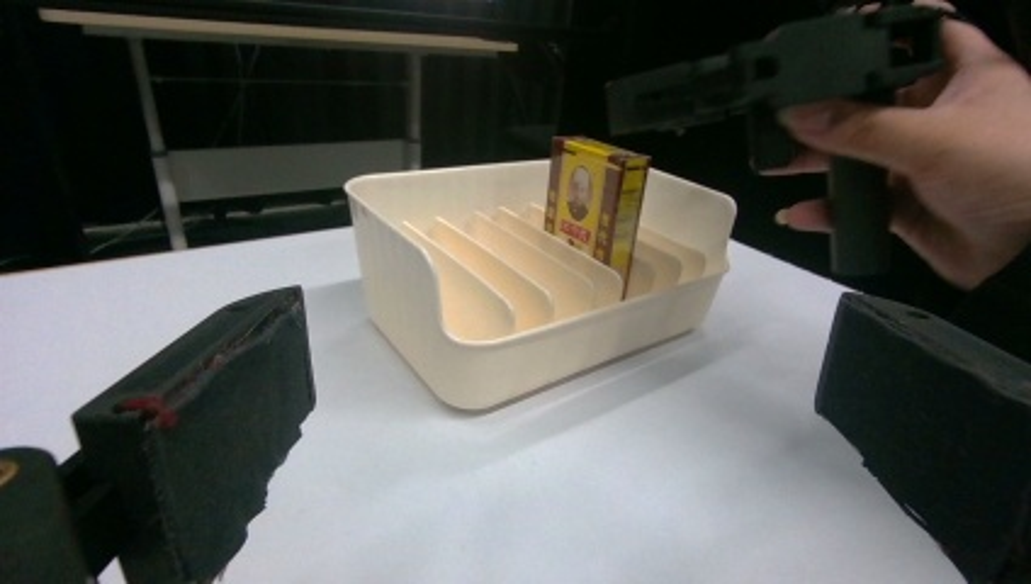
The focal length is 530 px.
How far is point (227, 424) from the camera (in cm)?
6.4
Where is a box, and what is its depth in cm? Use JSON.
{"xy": [596, 208], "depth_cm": 30.8}
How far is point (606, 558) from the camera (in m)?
0.21
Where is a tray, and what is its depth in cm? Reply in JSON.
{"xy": [487, 354], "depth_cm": 25.3}
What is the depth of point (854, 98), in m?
0.22
